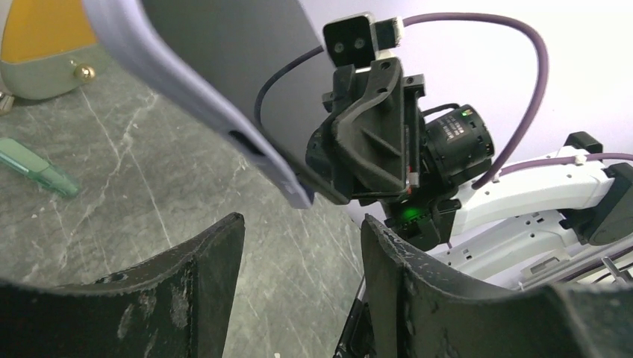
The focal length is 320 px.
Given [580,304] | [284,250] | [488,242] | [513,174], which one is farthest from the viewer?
[284,250]

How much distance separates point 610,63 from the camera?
0.61 metres

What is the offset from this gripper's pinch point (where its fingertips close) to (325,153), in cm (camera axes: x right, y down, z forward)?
(1.1, -3.1, 1.0)

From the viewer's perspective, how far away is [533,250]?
16.68 inches

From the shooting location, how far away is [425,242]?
1.101ft

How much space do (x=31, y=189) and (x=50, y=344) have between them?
379 millimetres

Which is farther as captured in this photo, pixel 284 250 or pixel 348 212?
pixel 348 212

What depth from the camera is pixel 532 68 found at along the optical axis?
63.5 centimetres

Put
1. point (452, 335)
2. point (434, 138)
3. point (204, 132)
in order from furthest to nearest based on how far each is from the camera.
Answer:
point (204, 132)
point (434, 138)
point (452, 335)

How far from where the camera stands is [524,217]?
1.410 feet

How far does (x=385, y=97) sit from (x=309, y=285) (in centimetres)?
39.2

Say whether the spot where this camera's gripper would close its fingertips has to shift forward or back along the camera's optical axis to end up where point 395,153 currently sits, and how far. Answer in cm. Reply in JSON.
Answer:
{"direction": "forward", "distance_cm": 6.0}

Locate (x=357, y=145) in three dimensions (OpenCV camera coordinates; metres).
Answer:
(0.023, -0.019, 0.179)

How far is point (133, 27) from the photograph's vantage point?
6.0 cm

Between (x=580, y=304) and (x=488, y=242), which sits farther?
(x=488, y=242)

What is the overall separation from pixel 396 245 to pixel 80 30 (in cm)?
41.2

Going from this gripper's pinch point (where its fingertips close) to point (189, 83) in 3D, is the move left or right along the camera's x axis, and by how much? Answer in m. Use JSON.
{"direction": "left", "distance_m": 0.022}

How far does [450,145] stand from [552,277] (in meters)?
0.59

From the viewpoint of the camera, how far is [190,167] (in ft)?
1.68

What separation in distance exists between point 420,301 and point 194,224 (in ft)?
1.39

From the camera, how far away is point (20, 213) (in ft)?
1.00

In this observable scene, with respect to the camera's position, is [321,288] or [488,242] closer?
[488,242]

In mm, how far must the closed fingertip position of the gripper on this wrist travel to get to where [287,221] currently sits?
457

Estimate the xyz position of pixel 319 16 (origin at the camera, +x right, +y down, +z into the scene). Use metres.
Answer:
(0.009, -0.375, 0.729)

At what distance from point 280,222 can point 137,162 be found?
250 millimetres

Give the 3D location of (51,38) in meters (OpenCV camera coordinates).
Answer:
(-0.260, -0.140, 0.313)

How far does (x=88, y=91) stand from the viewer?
1.522 ft
